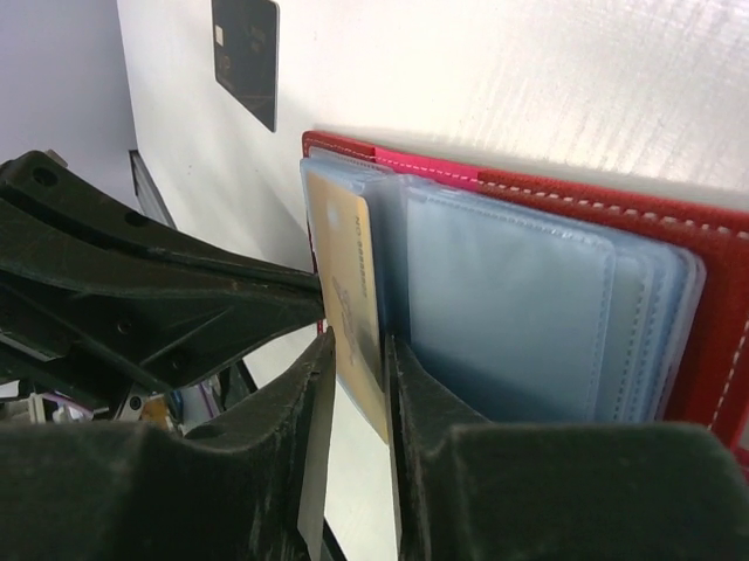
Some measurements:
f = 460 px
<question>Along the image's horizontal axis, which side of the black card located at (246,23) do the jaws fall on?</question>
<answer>right</answer>
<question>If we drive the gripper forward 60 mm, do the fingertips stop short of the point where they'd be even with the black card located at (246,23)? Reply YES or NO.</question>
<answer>YES.</answer>
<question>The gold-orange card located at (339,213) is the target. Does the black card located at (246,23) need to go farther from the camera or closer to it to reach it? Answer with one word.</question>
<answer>closer</answer>
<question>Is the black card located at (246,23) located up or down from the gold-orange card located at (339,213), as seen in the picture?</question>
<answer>up</answer>
